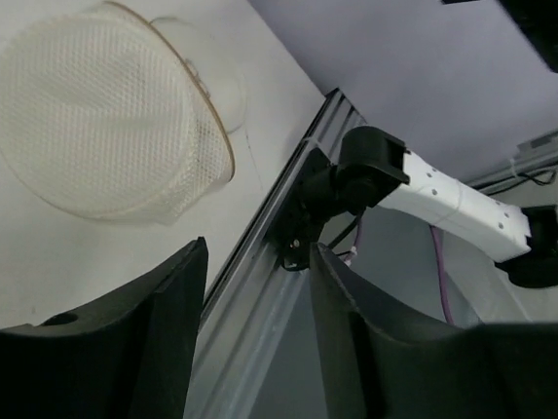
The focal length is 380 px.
Prompt: how far away is the surface at x=501, y=86 from the camera in this shot
A. 15.0 inches B. 24.2 inches C. 39.0 inches
Response: B

Prompt: Let me know the depth of the surface at x=448, y=190.
A. 6.1 inches B. 17.6 inches C. 10.4 inches D. 30.0 inches
Response: B

Prompt: Need depth of the surface at x=376, y=202 from the camera.
A. 11.9 inches B. 17.6 inches
Response: B

Prompt: From the camera, how far is the surface at x=154, y=9?
A. 18.3 inches B. 27.2 inches
Response: A

Prompt: How much farther away does the surface at x=333, y=12 sit than the surface at x=491, y=200?
A. 3.7 inches B. 5.9 inches
Response: B

Prompt: How far from the camera would you say the surface at x=54, y=188 is?
A. 11.9 inches B. 23.0 inches C. 6.2 inches
Response: A

Prompt: how far is the surface at x=448, y=190 from the surface at x=376, y=202 in real life
A. 1.9 inches B. 3.4 inches
Response: B

Prompt: Find the distance between the surface at x=333, y=12 and the surface at x=54, y=188.
A. 11.8 inches B. 6.7 inches C. 20.8 inches D. 36.5 inches
Response: C

